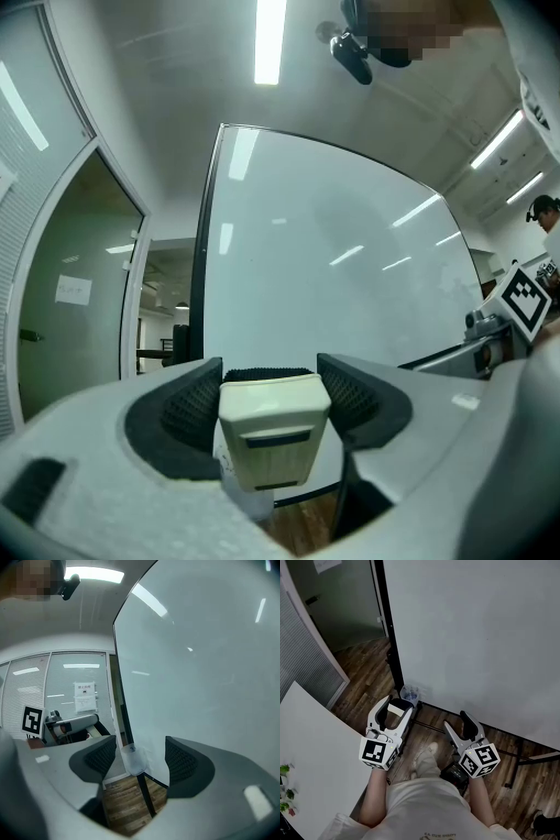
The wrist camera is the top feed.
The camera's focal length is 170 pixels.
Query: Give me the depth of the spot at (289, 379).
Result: Approximately 74 millimeters
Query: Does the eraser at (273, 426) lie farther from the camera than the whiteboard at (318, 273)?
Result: No
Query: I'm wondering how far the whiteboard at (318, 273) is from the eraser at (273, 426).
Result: Approximately 252 millimeters
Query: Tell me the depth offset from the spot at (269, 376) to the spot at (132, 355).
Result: Approximately 991 millimeters
